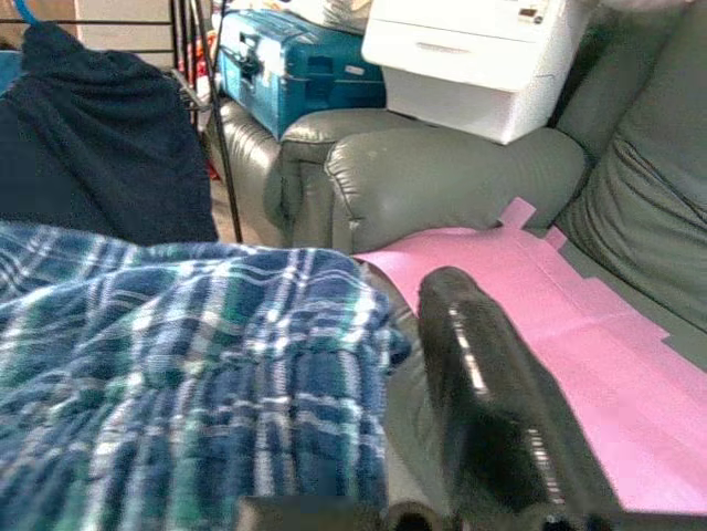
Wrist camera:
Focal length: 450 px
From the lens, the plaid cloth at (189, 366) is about 10.2 centimeters away.
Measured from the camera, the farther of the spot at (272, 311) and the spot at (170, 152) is the spot at (170, 152).
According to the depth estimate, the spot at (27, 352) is 11.8 centimeters from the camera.
